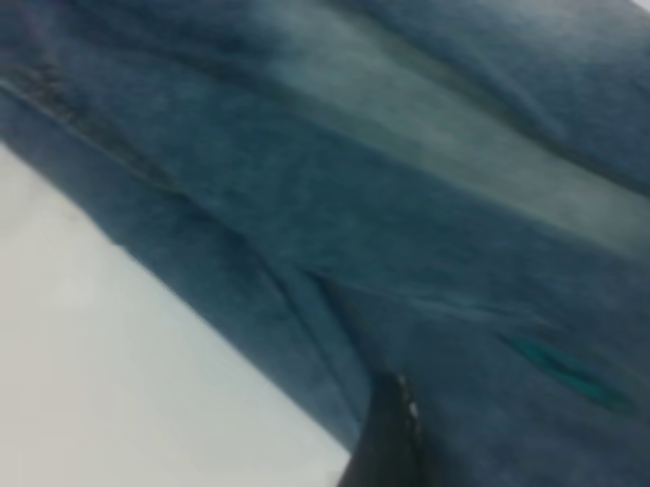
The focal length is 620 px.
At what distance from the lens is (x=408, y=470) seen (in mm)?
89

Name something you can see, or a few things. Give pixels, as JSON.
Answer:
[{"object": "denim", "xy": [457, 152]}]

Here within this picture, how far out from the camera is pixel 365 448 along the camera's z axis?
9.6 cm

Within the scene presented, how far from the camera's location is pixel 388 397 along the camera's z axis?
0.366ft
